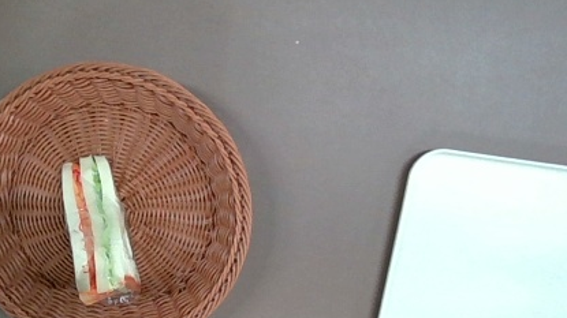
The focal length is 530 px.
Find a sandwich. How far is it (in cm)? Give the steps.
Pixel: (107, 277)
Opposite edges: (70, 235), (124, 226)
Span in the image = sqrt((124 - 70)**2 + (235 - 226)**2) = 55 px
Real span ~ 5.0 cm
Depth = focal length * real span / span in the image = 530 * 5.0 / 55 = 48.2 cm
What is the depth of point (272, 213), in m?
0.58
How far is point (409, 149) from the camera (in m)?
0.56
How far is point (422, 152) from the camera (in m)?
0.56
